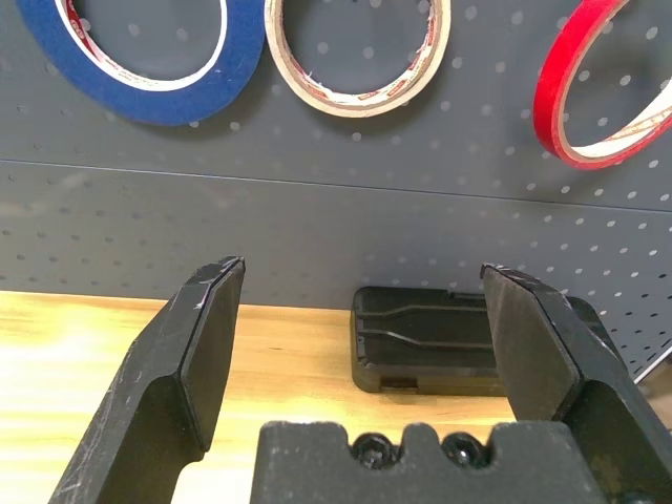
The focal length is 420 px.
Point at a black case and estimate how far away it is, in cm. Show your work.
Pixel: (418, 340)
Edge pixels: (426, 393), (430, 289)
Apparent size = √((430 − 426)² + (393 − 289)²) = 104 px
True size ≈ 8.3 cm
Distance = focal length × true size / apparent size = 420 × 8.3 / 104 = 33.5 cm
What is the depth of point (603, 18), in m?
0.154
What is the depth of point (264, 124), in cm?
25.0
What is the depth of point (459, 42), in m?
0.221
